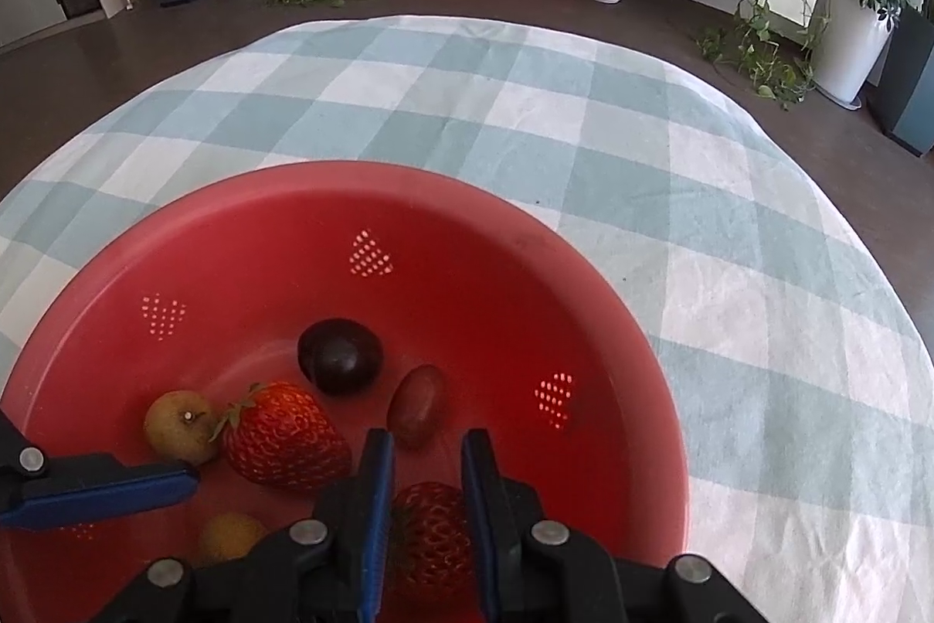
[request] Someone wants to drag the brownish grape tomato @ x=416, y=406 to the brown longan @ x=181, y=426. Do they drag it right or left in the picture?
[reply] left
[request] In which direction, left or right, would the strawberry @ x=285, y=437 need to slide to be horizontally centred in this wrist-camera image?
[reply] right
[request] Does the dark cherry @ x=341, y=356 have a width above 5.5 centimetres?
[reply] no
